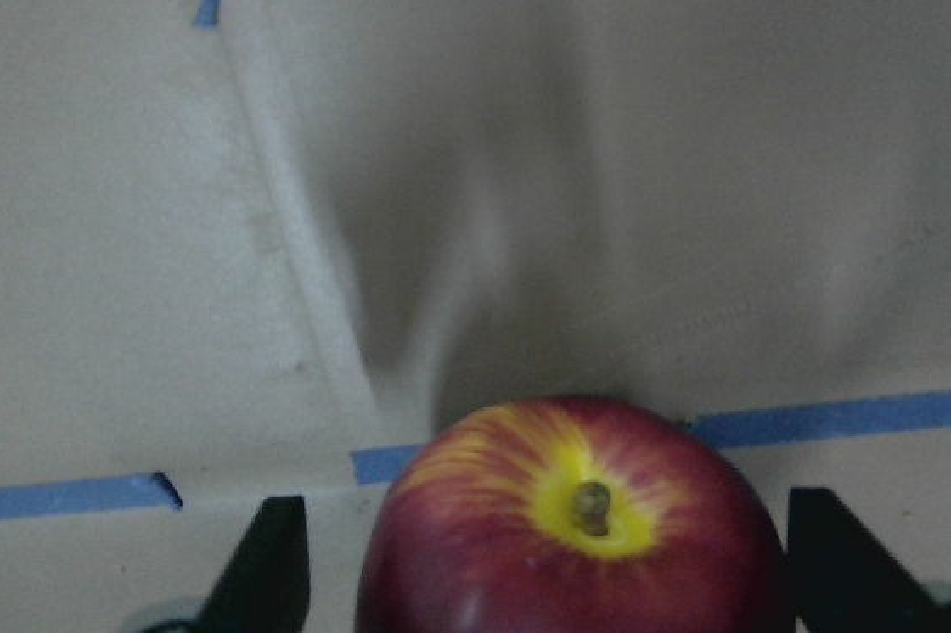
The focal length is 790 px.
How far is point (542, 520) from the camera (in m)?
0.126
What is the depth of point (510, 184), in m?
0.142
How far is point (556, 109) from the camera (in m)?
0.136
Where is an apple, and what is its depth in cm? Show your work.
Pixel: (554, 515)
Edges: (379, 515), (768, 515)
Size in pixels = 768 - 379 = 389 px
True size ≈ 6.7 cm
Distance from the camera = focal length * true size / size in pixels = 790 * 6.7 / 389 = 13.6 cm
